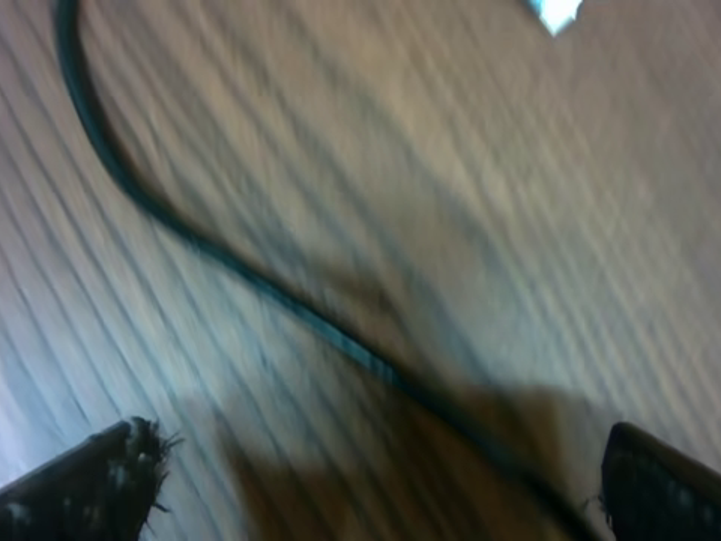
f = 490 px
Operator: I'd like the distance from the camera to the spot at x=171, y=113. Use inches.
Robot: That's 5.0 inches.
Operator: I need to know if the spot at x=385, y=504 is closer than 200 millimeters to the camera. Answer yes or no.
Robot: Yes.
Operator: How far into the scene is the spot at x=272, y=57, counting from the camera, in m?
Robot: 0.127 meters or so.
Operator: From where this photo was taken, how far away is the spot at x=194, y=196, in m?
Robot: Its depth is about 0.124 meters.
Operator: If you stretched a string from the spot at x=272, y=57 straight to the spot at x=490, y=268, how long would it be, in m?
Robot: About 0.078 meters.
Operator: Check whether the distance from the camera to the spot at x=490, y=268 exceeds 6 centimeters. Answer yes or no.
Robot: Yes.
